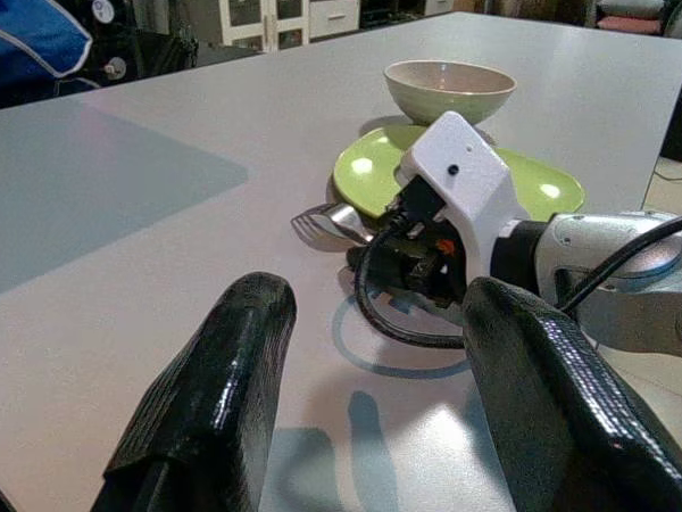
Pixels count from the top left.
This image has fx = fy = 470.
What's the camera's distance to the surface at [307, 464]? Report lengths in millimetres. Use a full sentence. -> The camera's distance to the surface at [307, 464] comes out to 206 mm.
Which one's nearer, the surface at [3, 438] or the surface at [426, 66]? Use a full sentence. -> For the surface at [3, 438] versus the surface at [426, 66], closer to the camera is the surface at [3, 438].
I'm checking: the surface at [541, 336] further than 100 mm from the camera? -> Nope.
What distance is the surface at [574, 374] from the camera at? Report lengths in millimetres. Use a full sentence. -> The estimated depth of the surface at [574, 374] from the camera is 64 mm.
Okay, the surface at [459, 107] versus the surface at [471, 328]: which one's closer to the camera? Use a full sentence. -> The nearer to the camera, of the surface at [459, 107] and the surface at [471, 328], is the surface at [471, 328].
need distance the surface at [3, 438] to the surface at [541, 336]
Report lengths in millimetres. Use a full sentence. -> The surface at [3, 438] and the surface at [541, 336] sit about 243 mm from each other.
